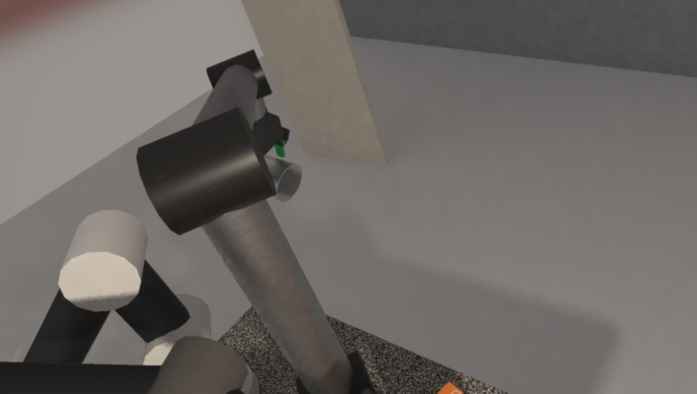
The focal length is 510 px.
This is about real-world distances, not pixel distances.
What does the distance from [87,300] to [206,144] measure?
0.366 meters

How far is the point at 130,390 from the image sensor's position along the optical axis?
40.8cm

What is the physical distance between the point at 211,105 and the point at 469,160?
247.7 cm

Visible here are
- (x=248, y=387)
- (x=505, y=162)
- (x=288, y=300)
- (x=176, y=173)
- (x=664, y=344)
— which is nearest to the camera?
(x=176, y=173)

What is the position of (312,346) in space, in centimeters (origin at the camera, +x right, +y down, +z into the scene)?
(-3.9, 16.2, 54.9)

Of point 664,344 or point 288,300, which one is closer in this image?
point 288,300

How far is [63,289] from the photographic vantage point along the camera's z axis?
0.620 m

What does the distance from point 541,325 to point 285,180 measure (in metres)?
1.249

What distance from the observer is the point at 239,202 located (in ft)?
1.353

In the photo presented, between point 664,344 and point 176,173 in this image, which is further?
point 664,344

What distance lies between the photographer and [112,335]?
260.0 centimetres

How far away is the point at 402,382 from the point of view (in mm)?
773

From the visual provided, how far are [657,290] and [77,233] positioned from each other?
189.2cm

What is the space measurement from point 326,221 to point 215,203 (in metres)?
2.429

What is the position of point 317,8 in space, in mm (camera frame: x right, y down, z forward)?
(-162, -993, 2678)

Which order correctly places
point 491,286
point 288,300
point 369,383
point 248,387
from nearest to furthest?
point 288,300 → point 369,383 → point 248,387 → point 491,286

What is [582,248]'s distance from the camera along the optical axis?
6.881 feet

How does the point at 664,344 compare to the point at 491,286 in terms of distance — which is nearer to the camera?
the point at 664,344

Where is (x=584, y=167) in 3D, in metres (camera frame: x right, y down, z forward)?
(1.168, -0.148, 2.514)

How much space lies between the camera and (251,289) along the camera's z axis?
0.484m

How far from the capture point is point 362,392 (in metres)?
0.624

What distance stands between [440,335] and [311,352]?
4.961 feet

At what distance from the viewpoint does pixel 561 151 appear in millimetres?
2675
